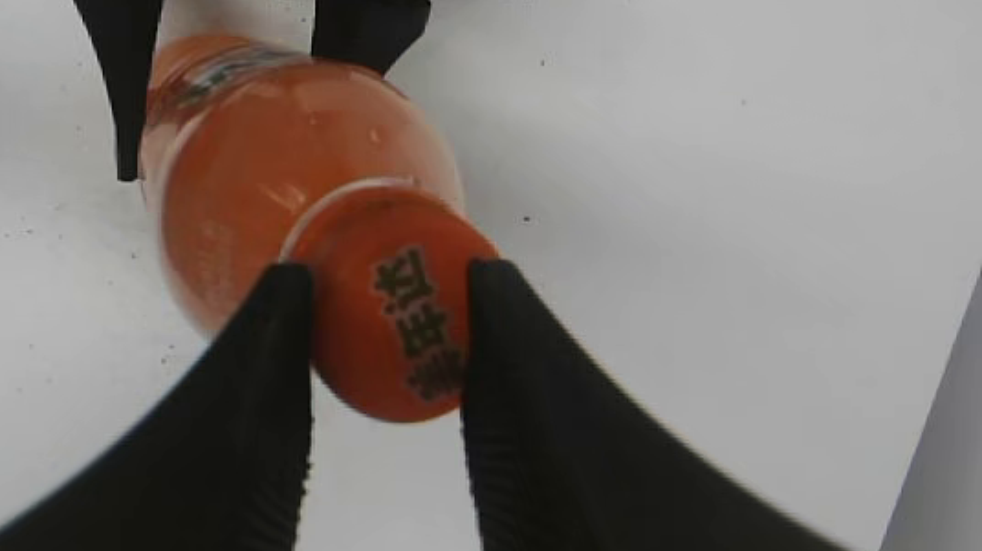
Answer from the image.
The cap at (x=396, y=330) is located 0.5 cm from the end effector's fingertips.
